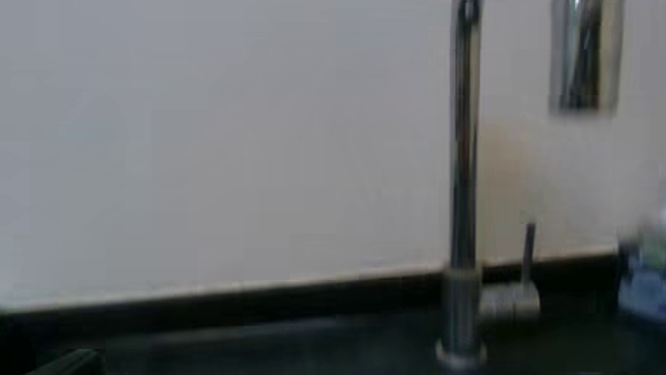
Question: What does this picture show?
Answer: It shows a blurry view of a metallic faucet with a side lever, standing on a dark surface in front of a pale wall.

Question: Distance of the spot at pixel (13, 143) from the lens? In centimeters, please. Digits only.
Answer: 48.7

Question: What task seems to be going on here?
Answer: No clear task can be made out; the camera is simply facing a faucet.

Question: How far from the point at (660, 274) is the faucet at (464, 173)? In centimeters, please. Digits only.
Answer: 23.4

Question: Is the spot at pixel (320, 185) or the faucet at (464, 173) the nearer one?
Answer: faucet at (464, 173)

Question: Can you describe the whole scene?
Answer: A shiny metal faucet rises from a dark counter against a plain, pale wall, with its spout end hanging down at the upper right. A dark strip runs along the base of the wall, and a blurry pale and bluish object is cut off at the right edge. The image is dim and out of focus, and part of a dark object shows in the lower left corner.

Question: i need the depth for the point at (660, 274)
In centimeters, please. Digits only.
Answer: 46.0

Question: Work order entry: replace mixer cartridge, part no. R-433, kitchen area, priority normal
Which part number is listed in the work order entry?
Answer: R-433

